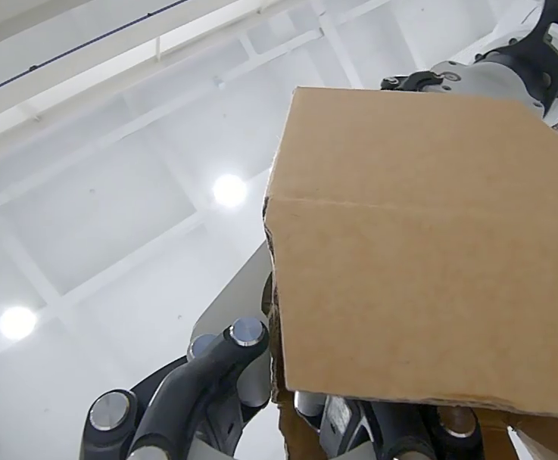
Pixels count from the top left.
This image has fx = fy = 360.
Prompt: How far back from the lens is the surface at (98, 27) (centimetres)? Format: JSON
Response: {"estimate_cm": 334.1}

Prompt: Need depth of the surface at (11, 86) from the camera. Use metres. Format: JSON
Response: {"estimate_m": 2.971}

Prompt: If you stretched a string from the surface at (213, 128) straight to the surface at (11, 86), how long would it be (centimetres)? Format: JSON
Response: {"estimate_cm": 170.3}

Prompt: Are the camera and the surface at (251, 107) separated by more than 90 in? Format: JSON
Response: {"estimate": true}

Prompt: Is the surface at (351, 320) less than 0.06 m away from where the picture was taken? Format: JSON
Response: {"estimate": false}

